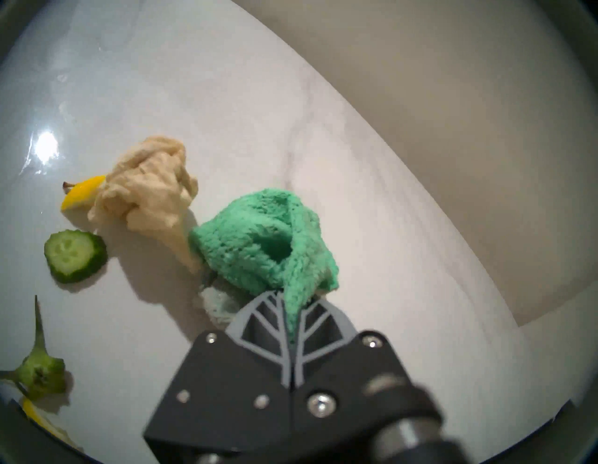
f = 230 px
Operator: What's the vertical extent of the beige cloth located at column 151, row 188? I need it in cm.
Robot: 4.7 cm.
